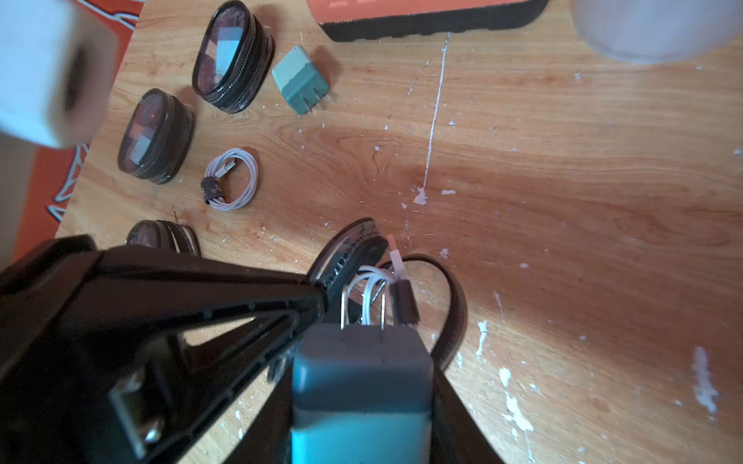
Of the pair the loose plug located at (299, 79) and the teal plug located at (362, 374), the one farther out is the loose plug.
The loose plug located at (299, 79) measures 0.040 m across.
